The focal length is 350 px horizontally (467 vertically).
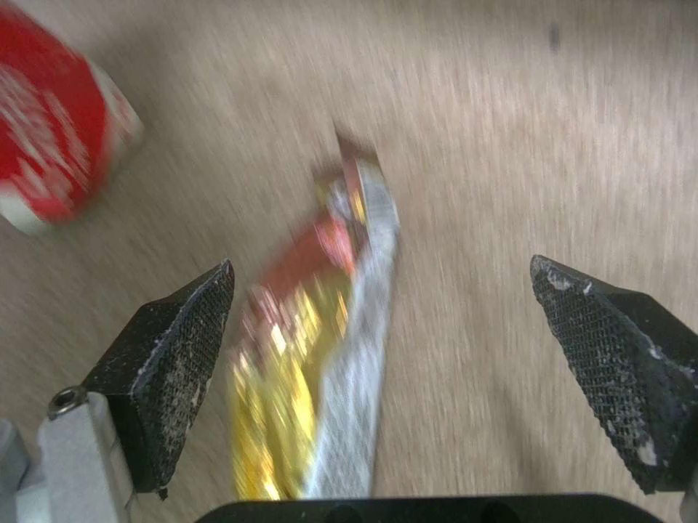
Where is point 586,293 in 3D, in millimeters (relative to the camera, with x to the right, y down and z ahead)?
(64, 7, 94)

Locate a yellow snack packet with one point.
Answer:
(313, 362)

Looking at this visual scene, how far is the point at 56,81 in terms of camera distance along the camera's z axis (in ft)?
0.652

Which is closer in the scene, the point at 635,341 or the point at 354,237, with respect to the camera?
the point at 635,341

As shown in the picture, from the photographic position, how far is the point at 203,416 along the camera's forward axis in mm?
163

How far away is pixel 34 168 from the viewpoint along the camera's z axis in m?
0.176

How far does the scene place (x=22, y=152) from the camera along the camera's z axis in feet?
0.572

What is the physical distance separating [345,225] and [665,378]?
137mm

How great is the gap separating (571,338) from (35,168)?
0.243 m

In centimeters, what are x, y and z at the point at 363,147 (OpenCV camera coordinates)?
(0.9, -5.6, 22.9)

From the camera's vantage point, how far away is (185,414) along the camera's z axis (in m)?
0.088

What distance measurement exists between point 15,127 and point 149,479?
0.181 meters

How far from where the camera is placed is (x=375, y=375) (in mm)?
165

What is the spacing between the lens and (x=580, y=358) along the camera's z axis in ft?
0.321

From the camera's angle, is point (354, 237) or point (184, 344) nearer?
point (184, 344)

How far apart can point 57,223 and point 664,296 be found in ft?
1.145

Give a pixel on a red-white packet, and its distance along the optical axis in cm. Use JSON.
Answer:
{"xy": [51, 157], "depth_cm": 18.2}

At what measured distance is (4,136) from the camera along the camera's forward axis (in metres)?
0.171

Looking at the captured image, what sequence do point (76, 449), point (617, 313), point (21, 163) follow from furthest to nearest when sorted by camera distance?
1. point (21, 163)
2. point (617, 313)
3. point (76, 449)
